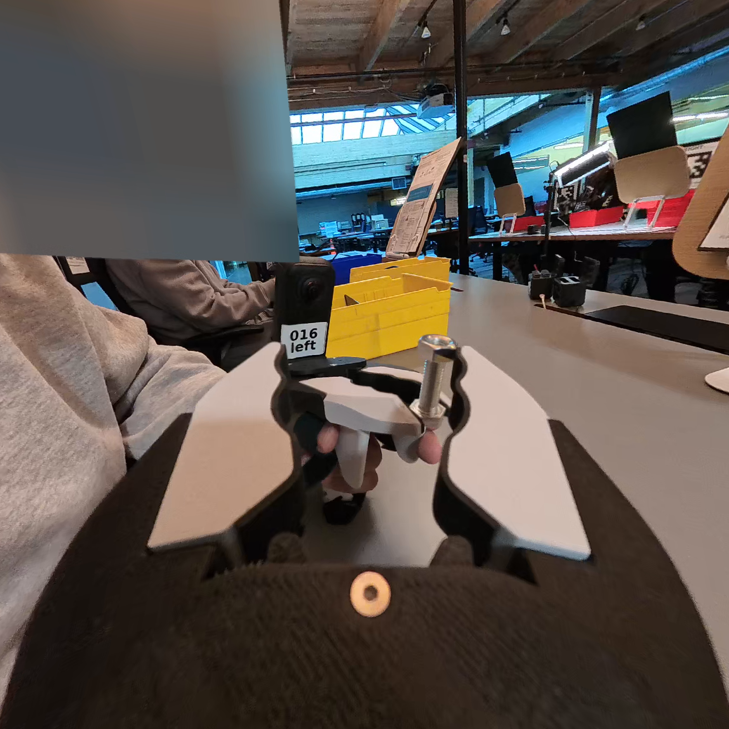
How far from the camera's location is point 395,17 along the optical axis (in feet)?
12.61

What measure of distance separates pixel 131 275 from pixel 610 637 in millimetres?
1125

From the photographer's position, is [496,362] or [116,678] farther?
[496,362]

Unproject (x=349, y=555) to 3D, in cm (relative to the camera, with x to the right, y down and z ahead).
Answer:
(-1.1, 13.6, 23.9)

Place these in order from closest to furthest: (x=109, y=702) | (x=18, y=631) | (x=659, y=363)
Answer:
(x=109, y=702) < (x=18, y=631) < (x=659, y=363)

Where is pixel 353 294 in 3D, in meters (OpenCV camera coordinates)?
(-0.022, -0.154, 0.728)

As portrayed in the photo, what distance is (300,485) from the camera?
7.7 cm

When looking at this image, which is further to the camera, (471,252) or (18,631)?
(471,252)

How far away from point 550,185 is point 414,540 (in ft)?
8.03

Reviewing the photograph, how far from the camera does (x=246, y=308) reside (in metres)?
1.07

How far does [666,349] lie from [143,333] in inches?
26.18

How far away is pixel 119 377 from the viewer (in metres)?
0.32

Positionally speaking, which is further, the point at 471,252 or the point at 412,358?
the point at 471,252

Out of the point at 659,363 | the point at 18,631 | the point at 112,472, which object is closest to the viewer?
the point at 18,631

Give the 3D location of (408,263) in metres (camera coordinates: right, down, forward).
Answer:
(0.159, -0.362, 1.179)

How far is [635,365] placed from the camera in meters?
0.42

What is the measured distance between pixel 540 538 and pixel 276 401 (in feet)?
0.23

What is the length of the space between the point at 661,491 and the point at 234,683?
32.0 cm

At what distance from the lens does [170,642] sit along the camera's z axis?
0.150 ft

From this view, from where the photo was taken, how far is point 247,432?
3.35 inches

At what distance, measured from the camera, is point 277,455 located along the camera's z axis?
0.08 m

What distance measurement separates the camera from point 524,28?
4891mm

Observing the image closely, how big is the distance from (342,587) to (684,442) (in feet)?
1.23
